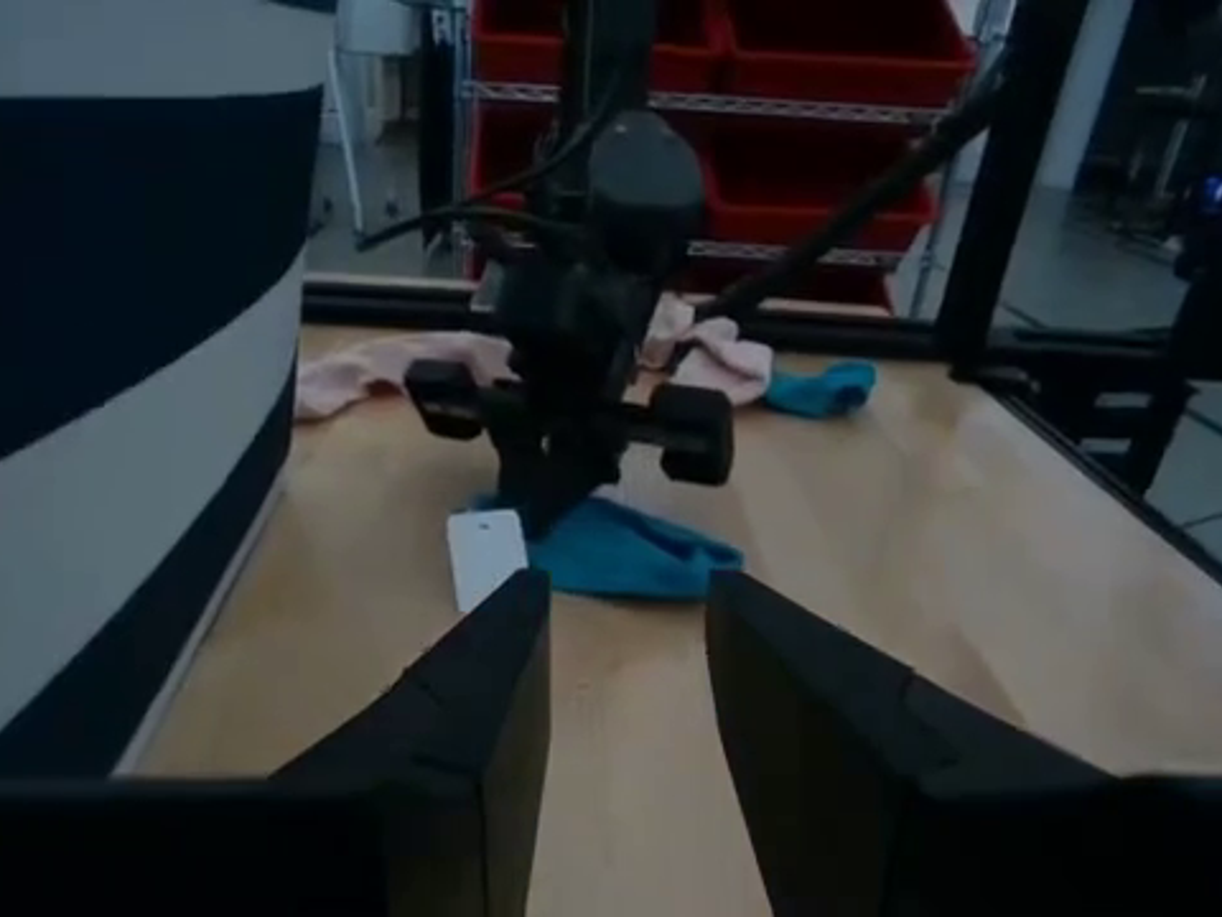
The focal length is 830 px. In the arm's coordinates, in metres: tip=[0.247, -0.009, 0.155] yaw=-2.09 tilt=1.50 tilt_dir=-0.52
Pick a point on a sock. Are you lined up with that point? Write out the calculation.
Sock: pixel (614, 551)
Going straight down, the gripper lands: below the picture
Offset right in the picture ≈ 0.026 m
Offset up in the picture ≈ 0.269 m
Picture right, in the arm's axes = (cos(yaw), sin(yaw)) = (cos(-2.09), sin(-2.09)) = (-0.496, -0.868)
Picture up, in the arm's axes = (-sin(yaw), cos(yaw)) = (0.868, -0.496)
Move = offset right × picture right + offset up × picture up = 0.026 × (-0.496, -0.868) + 0.269 × (0.868, -0.496) = (0.221, -0.156) m
New position = tip + move = (0.247, -0.009) + (0.221, -0.156) = (0.468, -0.165) m
Length of the move = √(0.221² + (-0.156)²) = 0.271 m
Lined up (within 0.02 m)? 0.271 ≥ 0.02, so no
